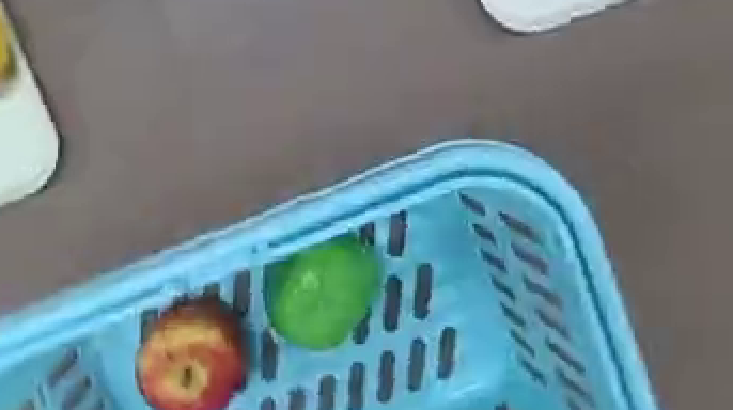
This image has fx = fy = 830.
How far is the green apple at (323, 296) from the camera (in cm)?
49.0
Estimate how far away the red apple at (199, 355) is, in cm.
48.5
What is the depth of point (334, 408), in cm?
56.3
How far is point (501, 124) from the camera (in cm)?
52.7
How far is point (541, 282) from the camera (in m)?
0.417
